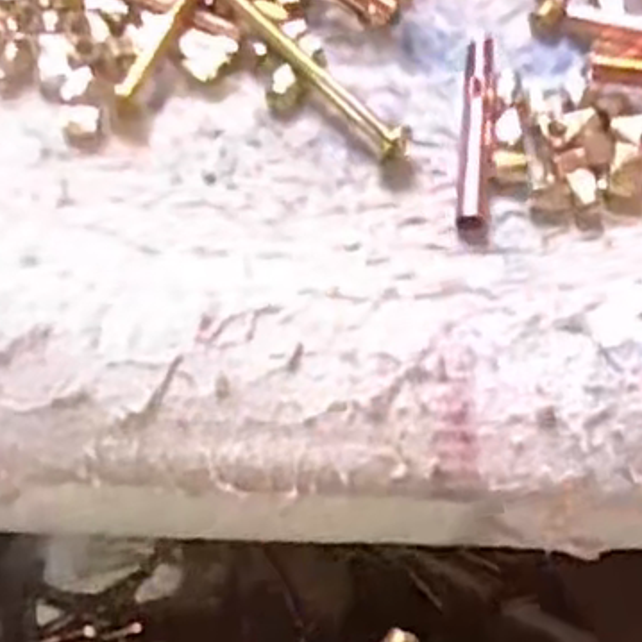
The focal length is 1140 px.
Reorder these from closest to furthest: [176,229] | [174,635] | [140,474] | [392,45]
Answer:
[140,474], [176,229], [392,45], [174,635]

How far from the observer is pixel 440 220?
280 millimetres

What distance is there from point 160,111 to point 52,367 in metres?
0.079

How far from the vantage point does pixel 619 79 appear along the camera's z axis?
0.995ft

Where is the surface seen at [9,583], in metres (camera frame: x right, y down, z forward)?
(-0.192, 0.162, 0.713)

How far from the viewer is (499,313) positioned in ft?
0.859

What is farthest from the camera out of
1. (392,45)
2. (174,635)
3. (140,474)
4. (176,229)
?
(174,635)

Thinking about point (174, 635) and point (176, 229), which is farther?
point (174, 635)

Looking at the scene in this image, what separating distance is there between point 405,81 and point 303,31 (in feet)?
0.100

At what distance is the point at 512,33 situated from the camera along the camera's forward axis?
12.50 inches

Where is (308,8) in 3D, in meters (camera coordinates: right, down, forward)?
(-0.003, -0.086, 0.310)

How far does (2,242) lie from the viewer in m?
0.261

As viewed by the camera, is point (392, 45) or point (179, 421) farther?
point (392, 45)

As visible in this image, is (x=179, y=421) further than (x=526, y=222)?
No

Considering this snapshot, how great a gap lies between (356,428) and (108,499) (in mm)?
59

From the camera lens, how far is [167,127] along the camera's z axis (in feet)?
0.946

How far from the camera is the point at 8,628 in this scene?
0.706m

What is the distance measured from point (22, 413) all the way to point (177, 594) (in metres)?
0.511

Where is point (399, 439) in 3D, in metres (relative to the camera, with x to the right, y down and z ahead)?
(0.017, 0.025, 0.249)

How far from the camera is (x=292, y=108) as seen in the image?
0.960ft

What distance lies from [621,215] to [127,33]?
13.6 cm

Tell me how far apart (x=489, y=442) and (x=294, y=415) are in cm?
4.2

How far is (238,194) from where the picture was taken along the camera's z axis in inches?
10.99
